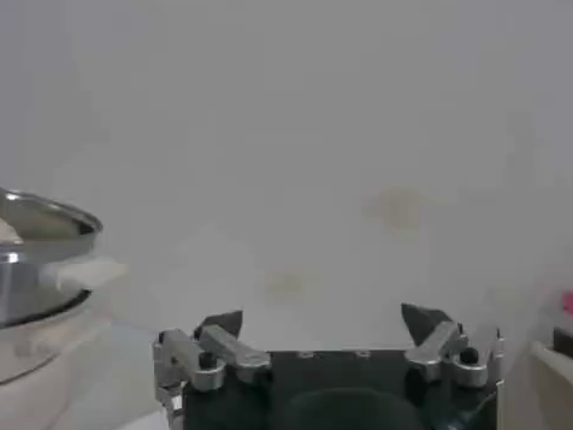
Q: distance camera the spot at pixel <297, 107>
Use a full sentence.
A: From the viewpoint of this photo, the spot at pixel <297, 107> is 66.5 centimetres away.
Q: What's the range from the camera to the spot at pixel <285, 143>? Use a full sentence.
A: Along the camera's viewing axis, the spot at pixel <285, 143> is 67.3 centimetres out.
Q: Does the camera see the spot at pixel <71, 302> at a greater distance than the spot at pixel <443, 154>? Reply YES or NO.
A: NO.
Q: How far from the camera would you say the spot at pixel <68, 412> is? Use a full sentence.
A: Seen from the camera, the spot at pixel <68, 412> lies at a depth of 46.3 centimetres.
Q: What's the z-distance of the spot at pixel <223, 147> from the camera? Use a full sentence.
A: The distance from the camera to the spot at pixel <223, 147> is 68.6 centimetres.
